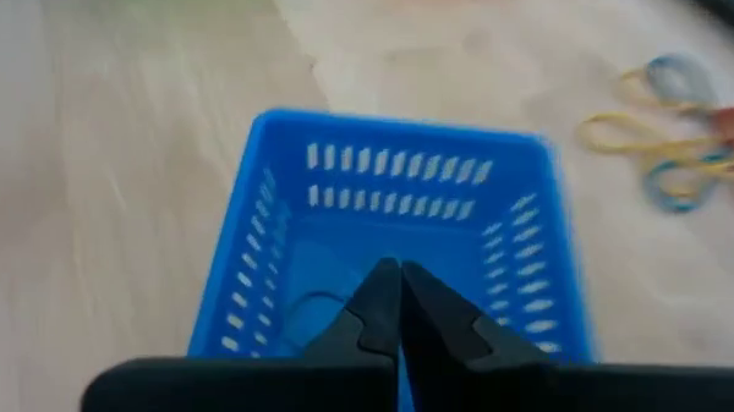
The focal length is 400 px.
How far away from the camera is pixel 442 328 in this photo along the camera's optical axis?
6.9 centimetres

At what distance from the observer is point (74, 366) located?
15.2cm

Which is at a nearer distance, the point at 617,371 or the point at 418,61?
the point at 617,371

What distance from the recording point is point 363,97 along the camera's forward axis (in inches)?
9.14

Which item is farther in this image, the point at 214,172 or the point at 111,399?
the point at 214,172

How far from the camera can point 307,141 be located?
155mm

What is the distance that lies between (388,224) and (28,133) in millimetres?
193

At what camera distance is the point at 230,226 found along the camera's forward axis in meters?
0.124

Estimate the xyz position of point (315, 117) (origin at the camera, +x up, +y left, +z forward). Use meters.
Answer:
(0.033, 0.020, 0.149)

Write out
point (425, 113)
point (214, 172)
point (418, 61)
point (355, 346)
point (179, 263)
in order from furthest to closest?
point (418, 61) → point (425, 113) → point (214, 172) → point (179, 263) → point (355, 346)

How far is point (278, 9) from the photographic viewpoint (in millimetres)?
267

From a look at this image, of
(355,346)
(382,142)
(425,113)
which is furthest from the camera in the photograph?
(425,113)

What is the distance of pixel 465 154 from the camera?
15.3cm

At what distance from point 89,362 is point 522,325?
167mm

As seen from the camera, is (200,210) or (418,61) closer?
(200,210)

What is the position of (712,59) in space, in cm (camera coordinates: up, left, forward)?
(10.1, -23.9, 27.2)

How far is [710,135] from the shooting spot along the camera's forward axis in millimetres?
237

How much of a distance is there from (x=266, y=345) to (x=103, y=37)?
22.1 centimetres

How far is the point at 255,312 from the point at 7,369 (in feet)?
0.328

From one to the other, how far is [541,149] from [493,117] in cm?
9.2

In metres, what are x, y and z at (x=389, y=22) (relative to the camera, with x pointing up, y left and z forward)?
(0.124, -0.015, 0.267)

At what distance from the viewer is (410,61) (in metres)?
0.250

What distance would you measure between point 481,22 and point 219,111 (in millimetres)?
187
